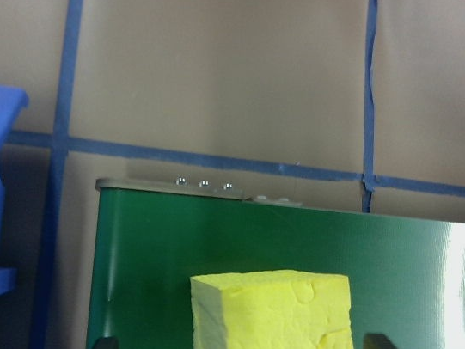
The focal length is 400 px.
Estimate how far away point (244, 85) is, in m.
0.313
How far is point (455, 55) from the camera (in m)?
0.366
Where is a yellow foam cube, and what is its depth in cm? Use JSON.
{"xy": [274, 346], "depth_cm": 15.9}
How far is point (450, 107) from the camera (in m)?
0.359
